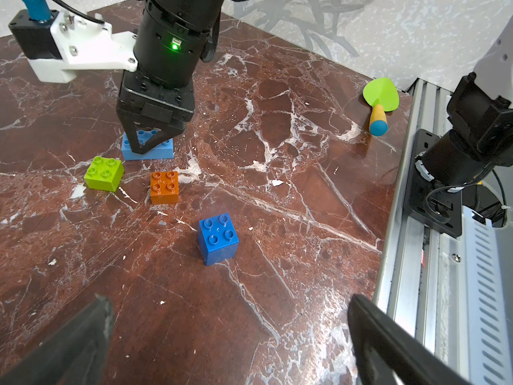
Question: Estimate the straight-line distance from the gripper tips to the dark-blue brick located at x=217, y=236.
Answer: 13.0 centimeters.

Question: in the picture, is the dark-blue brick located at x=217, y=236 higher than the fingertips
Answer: Yes.

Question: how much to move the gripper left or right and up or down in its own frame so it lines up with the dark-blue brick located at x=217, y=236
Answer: Left 1.2 centimeters / down 6.3 centimeters.

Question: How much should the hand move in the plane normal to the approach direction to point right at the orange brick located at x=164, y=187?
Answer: Left 7.7 centimeters / down 4.9 centimeters.

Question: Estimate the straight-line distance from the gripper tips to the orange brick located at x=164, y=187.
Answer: 19.8 centimeters.

